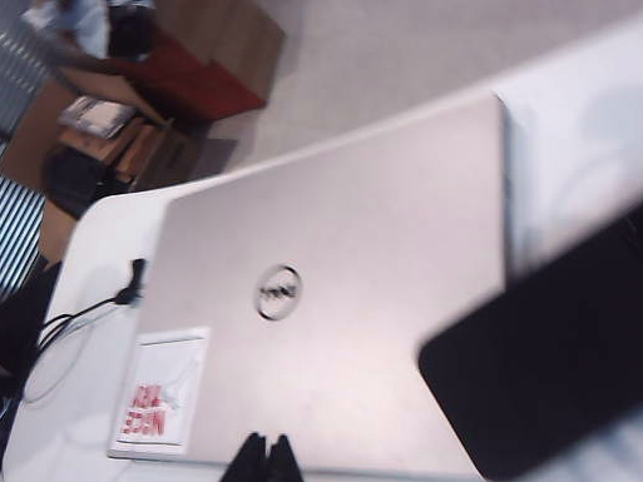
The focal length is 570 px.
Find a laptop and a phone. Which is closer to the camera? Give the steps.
Laptop: at (321, 263), depth: about 38.5 cm
Phone: at (588, 336), depth: about 26.1 cm
Depths: 26.1 < 38.5
Closer: phone
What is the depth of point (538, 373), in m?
0.27
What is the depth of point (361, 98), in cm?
152.0
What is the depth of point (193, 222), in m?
0.50
